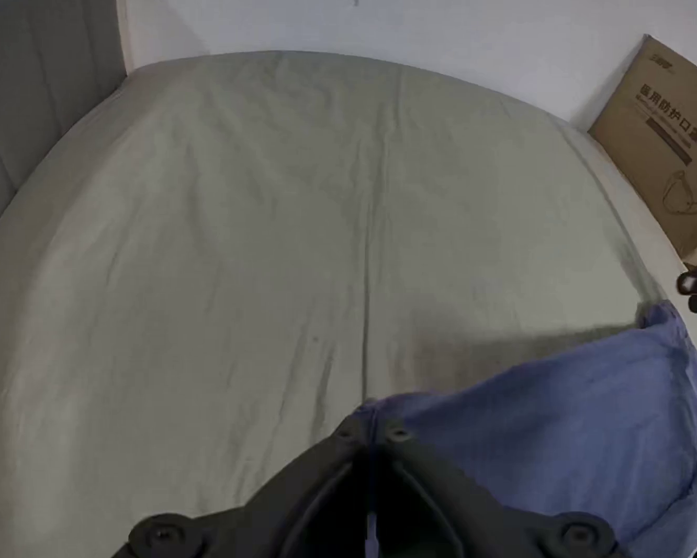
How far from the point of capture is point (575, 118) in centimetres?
76.1

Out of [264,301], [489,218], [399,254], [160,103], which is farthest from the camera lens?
[160,103]

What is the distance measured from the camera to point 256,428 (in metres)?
0.17

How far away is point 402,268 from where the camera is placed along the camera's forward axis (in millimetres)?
265

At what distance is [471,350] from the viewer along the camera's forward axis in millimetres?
228

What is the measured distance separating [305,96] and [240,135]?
166 millimetres

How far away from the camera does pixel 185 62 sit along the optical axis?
55.1 cm

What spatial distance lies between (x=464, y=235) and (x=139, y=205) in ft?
1.16

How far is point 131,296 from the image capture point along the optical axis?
0.692 feet

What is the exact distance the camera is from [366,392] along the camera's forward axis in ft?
0.65

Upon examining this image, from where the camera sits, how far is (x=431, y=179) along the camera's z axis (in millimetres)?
352

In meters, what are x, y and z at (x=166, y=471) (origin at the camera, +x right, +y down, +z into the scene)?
(-0.124, 0.125, 0.147)

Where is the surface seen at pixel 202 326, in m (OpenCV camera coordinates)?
(-0.112, 0.035, 0.208)

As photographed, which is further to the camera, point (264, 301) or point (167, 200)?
point (167, 200)

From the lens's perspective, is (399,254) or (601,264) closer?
(399,254)

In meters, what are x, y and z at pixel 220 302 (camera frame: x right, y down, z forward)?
(-0.101, 0.017, 0.221)

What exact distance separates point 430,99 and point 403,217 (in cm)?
39.5

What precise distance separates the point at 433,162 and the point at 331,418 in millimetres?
343

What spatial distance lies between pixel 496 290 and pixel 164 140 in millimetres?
455

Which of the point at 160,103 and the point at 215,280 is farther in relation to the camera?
the point at 160,103

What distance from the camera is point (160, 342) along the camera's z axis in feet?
0.64

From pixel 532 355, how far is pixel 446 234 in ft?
0.49

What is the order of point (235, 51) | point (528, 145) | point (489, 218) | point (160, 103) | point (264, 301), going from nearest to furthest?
point (264, 301)
point (489, 218)
point (160, 103)
point (528, 145)
point (235, 51)
